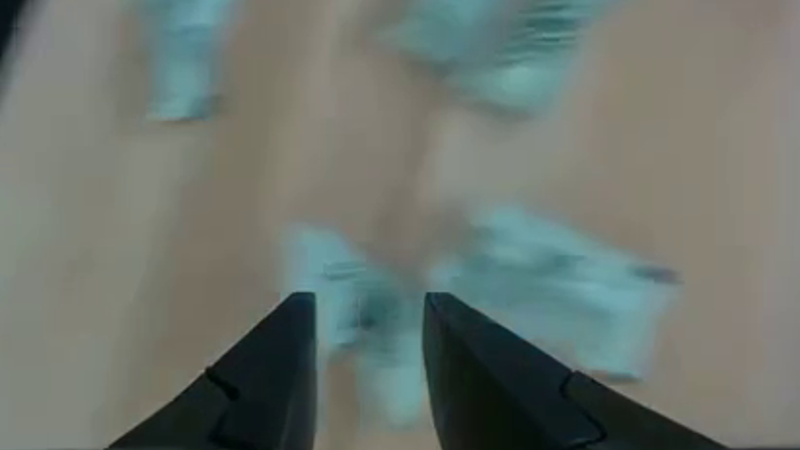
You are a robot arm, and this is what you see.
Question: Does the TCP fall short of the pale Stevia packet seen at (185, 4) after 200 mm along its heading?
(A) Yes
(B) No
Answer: (B) No

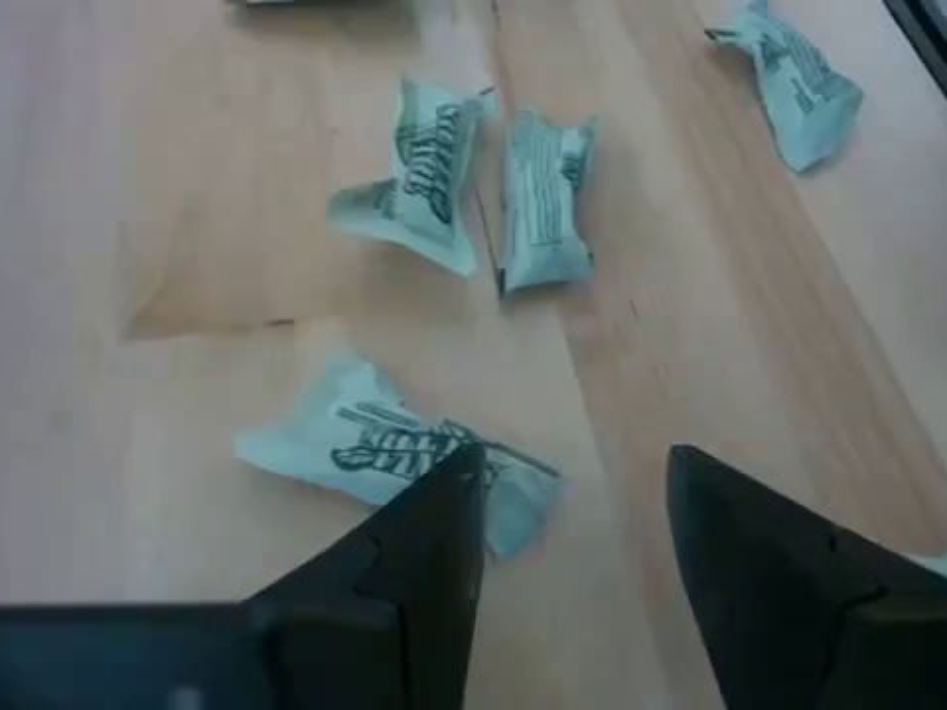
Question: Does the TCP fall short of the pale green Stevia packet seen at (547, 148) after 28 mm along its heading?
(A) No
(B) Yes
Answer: (B) Yes

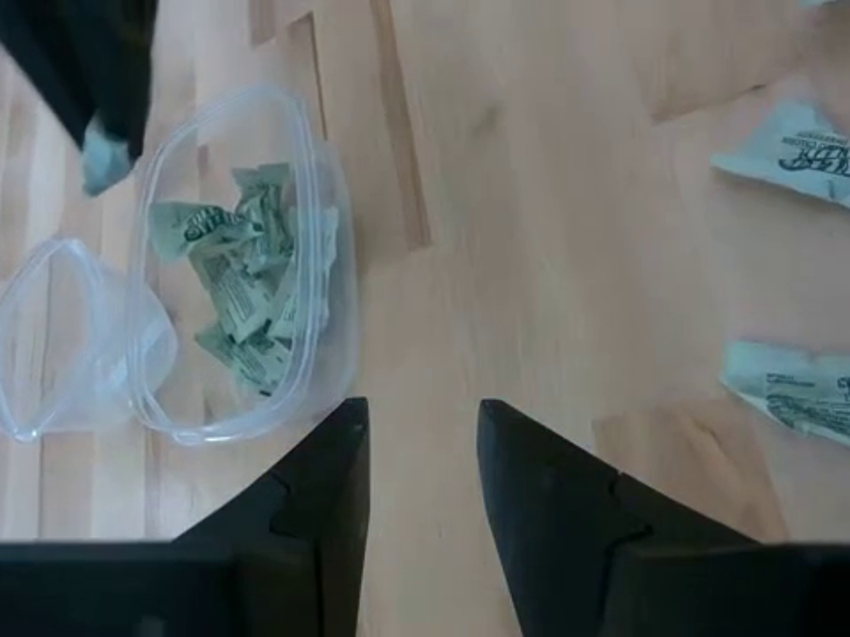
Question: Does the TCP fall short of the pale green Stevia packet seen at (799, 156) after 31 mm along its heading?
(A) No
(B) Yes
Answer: (B) Yes

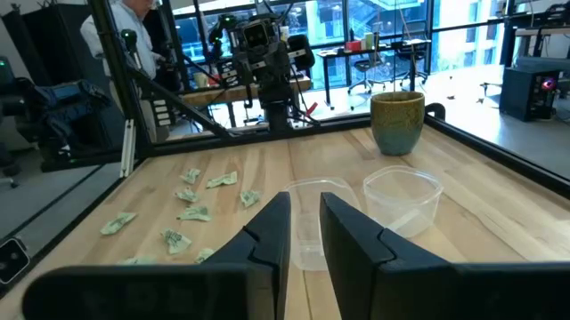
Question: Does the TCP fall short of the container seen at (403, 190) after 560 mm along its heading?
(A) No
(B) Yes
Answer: (A) No

